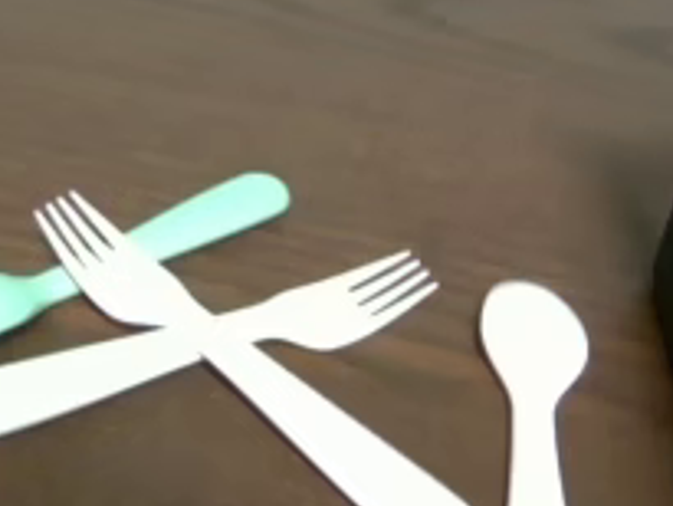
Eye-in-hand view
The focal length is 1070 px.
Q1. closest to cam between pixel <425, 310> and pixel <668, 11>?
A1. pixel <425, 310>

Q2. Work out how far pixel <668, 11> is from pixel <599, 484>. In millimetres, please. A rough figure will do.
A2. 323 mm

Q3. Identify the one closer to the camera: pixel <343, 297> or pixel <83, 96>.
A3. pixel <343, 297>

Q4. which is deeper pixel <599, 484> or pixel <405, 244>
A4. pixel <405, 244>

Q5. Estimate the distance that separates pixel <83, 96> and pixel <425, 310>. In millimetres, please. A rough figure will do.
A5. 160 mm

